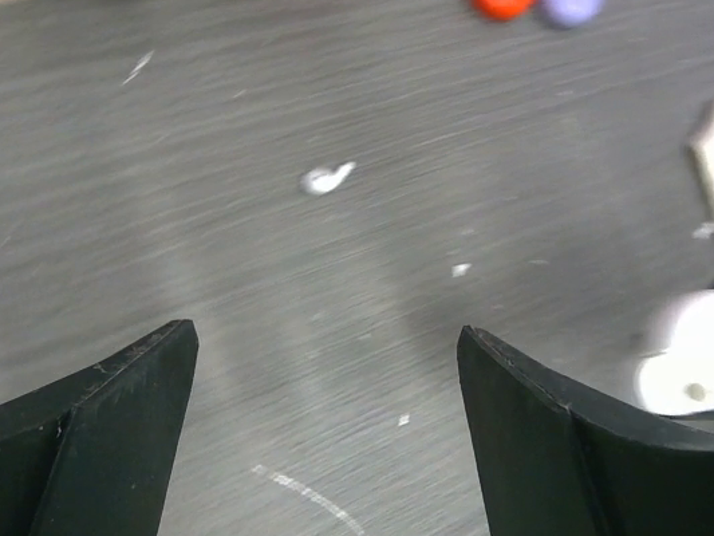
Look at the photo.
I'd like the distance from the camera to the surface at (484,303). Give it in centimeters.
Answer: 36.2 cm
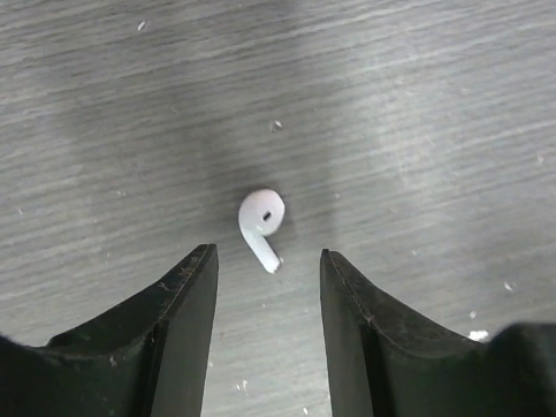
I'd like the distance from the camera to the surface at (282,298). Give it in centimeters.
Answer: 18.2 cm
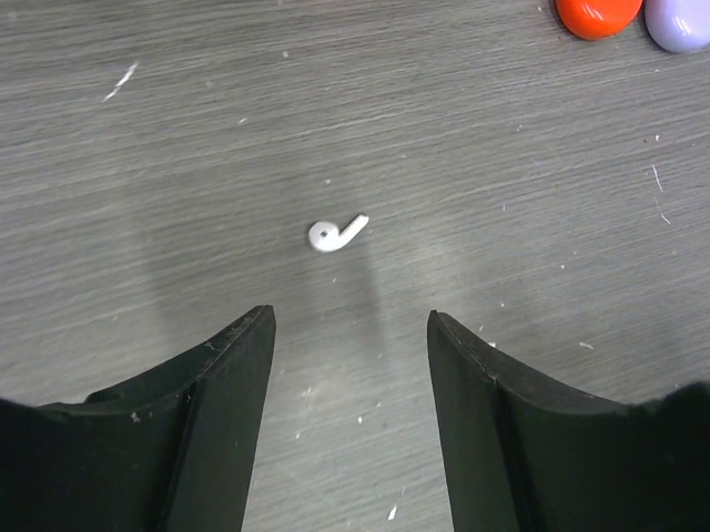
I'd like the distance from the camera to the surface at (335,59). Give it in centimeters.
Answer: 23.3 cm
